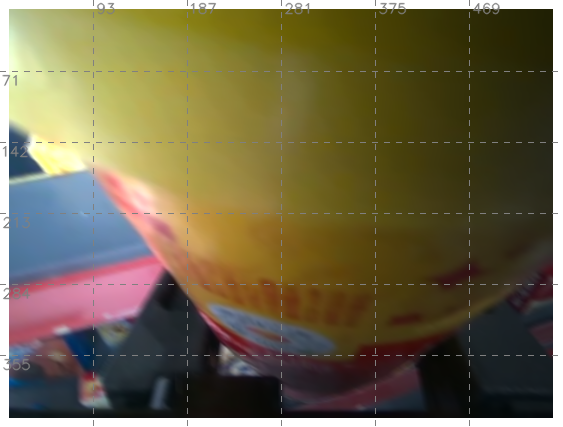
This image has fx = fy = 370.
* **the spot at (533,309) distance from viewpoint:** 70.1 centimetres.
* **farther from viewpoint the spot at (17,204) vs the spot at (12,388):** The spot at (12,388).
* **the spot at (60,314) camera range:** 22.9 centimetres.
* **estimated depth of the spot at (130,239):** 26.7 centimetres.
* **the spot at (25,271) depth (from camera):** 24.3 centimetres.
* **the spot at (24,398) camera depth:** 51.1 centimetres.
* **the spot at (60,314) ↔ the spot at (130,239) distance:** 6.6 centimetres.
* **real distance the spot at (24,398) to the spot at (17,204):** 37.5 centimetres.
